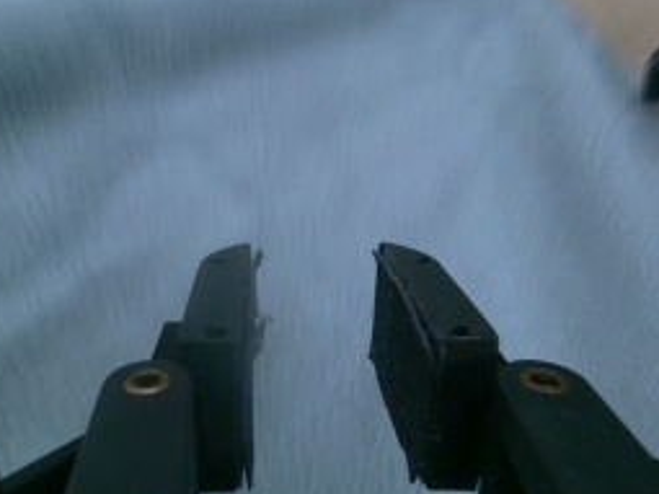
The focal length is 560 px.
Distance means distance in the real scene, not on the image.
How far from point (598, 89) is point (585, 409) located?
0.24m

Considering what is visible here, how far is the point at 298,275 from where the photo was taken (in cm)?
16.6

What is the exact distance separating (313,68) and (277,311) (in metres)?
0.11

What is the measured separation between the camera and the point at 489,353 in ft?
0.25

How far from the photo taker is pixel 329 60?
224 mm

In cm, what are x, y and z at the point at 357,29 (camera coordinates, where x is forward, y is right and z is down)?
(23.8, 1.1, -9.1)

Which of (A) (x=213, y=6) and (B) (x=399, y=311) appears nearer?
(B) (x=399, y=311)

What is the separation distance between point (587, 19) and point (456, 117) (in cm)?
14.6

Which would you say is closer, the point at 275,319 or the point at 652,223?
the point at 275,319

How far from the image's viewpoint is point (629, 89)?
28.0 cm

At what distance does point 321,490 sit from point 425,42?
0.634 ft

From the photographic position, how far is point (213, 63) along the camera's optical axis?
0.20 m

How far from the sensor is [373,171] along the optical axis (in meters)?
0.20

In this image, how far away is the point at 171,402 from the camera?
0.209 feet

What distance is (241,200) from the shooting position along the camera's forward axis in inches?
6.81

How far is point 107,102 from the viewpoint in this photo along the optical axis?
6.74 inches

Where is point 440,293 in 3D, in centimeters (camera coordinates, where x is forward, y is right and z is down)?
(8.8, 1.7, 0.7)

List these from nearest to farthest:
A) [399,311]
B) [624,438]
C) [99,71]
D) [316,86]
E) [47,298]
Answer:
[624,438] < [399,311] < [47,298] < [99,71] < [316,86]

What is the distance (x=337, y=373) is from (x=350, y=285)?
29mm

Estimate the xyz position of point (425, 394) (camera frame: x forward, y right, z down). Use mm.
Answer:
(79, 13, 20)

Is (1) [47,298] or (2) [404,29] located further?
(2) [404,29]

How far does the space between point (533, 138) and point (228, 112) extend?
128mm

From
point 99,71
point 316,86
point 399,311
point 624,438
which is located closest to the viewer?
point 624,438
